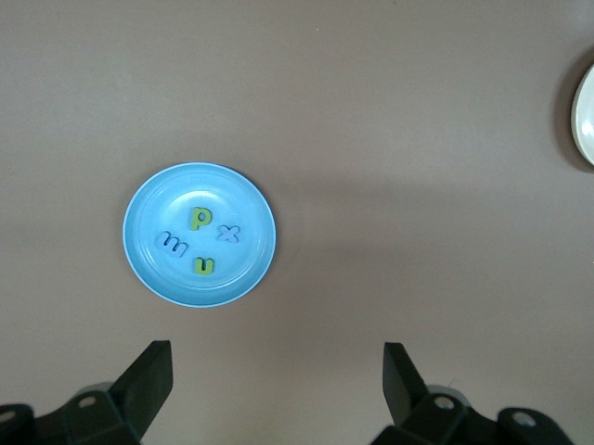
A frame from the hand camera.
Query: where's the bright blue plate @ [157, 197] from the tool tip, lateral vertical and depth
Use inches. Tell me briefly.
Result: About 7.1 inches to the left, 2.9 inches up and 12.6 inches forward.
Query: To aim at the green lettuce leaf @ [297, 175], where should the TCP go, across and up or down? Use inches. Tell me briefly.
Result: This photo doesn't show any green lettuce leaf.
